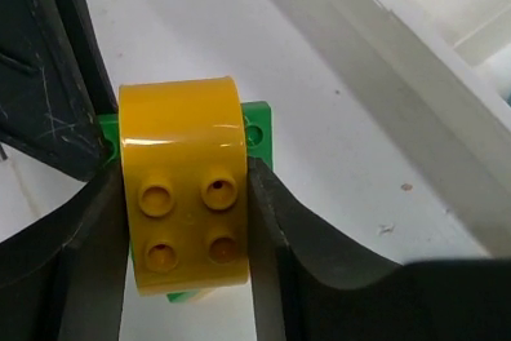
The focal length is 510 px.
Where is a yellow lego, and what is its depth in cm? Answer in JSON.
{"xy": [182, 127], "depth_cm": 12.9}
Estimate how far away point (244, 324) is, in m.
0.292
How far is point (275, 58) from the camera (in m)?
0.341
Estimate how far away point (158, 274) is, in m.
0.134
